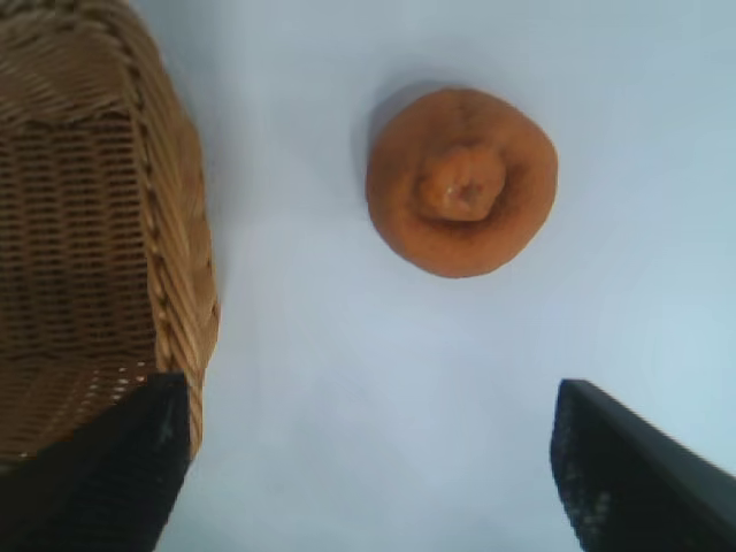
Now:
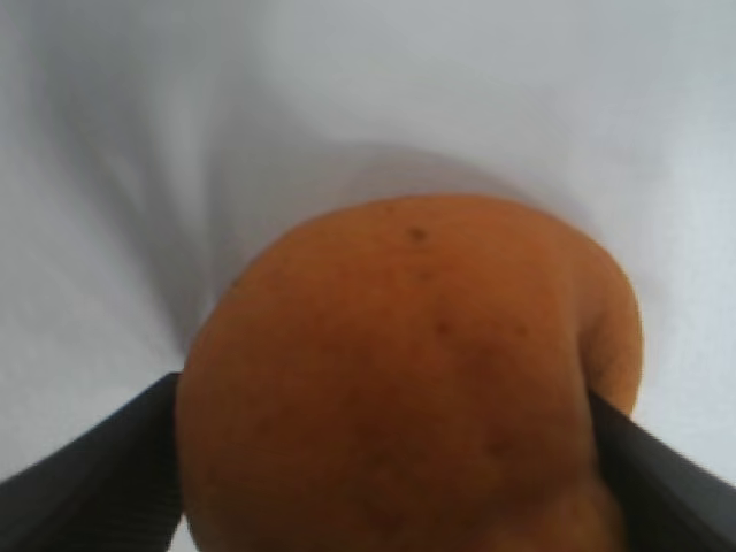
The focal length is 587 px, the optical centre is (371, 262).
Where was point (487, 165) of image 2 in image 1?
[509, 98]
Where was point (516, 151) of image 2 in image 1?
[522, 93]
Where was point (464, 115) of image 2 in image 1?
[501, 76]
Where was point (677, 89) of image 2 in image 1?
[590, 72]
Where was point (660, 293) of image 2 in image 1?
[582, 162]
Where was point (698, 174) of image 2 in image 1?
[598, 108]
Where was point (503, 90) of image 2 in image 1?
[518, 66]
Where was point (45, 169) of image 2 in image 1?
[310, 86]
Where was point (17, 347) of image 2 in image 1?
[275, 173]
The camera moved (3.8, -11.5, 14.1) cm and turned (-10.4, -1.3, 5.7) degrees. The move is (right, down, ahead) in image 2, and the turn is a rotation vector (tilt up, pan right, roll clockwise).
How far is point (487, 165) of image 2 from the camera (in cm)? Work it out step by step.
In image 1: (509, 98)
Lens distortion: small
Without the rotation = (509, 98) rotated by (10.4, 1.3, -5.7) degrees = (510, -41)
Shift in y = -41 − 165 = -206 px
Pixels from centre = -41 − 262 = -303 px
Depth = (focal length × move down − pixels from centre × move ahead) ÷ shift = (587 × (-11.5) − (-303) × 14.1) ÷ (-206) = (-6750.5 − (-4272.3)) ÷ (-206) = -2478.2 ÷ (-206) = 12.0 cm
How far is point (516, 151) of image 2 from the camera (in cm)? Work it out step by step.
In image 1: (522, 93)
Lens distortion: small
Without the rotation = (522, 93) rotated by (10.4, 1.3, -5.7) degrees = (524, -48)
Shift in y = -48 − 151 = -199 px
Pixels from centre = -48 − 262 = -310 px
Depth = (focal length × move down − pixels from centre × move ahead) ÷ shift = (587 × (-11.5) − (-310) × 14.1) ÷ (-199) = (-6750.5 − (-4371)) ÷ (-199) = -2379.5 ÷ (-199) = 12.0 cm
